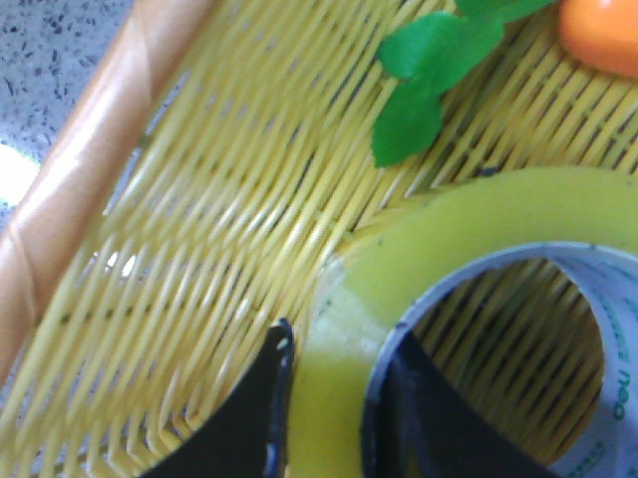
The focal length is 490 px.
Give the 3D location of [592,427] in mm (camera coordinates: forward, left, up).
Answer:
(132, -72, -53)

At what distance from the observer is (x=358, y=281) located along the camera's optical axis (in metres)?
0.085

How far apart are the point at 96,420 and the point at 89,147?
0.070m

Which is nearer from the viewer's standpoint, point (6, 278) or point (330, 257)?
point (6, 278)

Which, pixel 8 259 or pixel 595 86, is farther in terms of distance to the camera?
pixel 595 86

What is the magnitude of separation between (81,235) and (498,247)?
0.076 meters

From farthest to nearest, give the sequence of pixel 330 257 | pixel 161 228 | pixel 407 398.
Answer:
pixel 330 257, pixel 161 228, pixel 407 398

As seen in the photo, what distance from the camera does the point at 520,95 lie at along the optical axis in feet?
0.494

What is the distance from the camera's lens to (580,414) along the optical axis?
158 millimetres

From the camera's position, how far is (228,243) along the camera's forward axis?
5.09 inches

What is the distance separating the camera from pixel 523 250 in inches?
3.30

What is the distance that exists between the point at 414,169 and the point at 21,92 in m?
0.121

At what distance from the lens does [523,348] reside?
15.6cm

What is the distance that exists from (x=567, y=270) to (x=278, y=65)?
9.8cm

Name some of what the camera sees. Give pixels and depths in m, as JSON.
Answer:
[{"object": "tape", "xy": [454, 213], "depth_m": 0.084}, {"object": "green leaf", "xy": [428, 75], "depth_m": 0.134}]

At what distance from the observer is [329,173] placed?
14.4 cm

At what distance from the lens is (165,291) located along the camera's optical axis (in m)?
0.119

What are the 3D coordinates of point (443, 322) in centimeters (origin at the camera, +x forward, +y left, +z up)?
(15.4, -3.8, -2.9)
